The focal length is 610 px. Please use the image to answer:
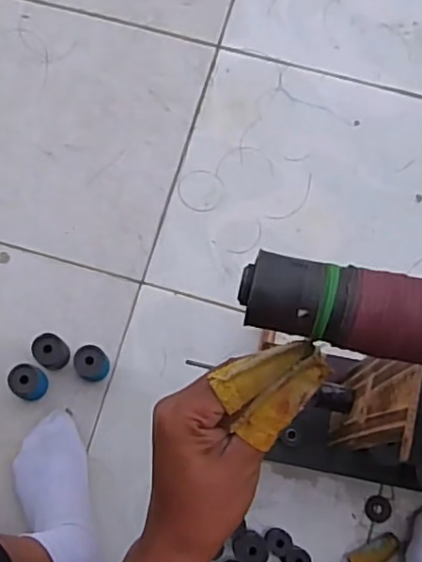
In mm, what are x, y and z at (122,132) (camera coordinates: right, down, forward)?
(-139, -220, 965)

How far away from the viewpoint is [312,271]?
12.40 inches

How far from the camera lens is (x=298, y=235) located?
93.1 centimetres

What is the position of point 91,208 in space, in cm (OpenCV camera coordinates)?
(-18.2, -10.4, 92.8)

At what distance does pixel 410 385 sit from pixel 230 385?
0.669 feet

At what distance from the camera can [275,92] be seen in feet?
3.231

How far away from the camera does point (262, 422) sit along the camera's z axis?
37.1 centimetres

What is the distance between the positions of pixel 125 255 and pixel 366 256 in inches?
13.85

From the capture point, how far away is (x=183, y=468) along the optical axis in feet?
1.184

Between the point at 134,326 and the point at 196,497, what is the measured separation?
0.534 m

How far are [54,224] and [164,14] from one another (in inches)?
15.03

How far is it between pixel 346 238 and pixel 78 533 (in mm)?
558

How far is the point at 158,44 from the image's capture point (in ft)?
3.320

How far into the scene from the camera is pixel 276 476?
82.2cm

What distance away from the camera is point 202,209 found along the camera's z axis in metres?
0.942

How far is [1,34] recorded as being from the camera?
3.294 ft

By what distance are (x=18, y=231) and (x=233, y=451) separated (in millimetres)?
643

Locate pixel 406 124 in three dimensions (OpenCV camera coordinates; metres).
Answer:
(0.290, -0.227, 0.986)
